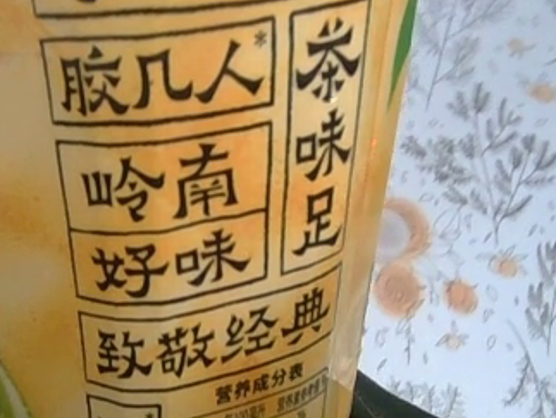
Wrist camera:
The surface at (398, 331) lies at roughly 0.41 m from the camera.
Depth comparison of the surface at (236, 396) and the surface at (458, 126): the farther is the surface at (458, 126).
From where the picture was taken, the surface at (28, 375) is about 0.07 m away.
The surface at (216, 325) lies at roughly 0.06 m from the camera.
The straight-line distance between the surface at (398, 331) and the surface at (28, 375) is 0.36 m.
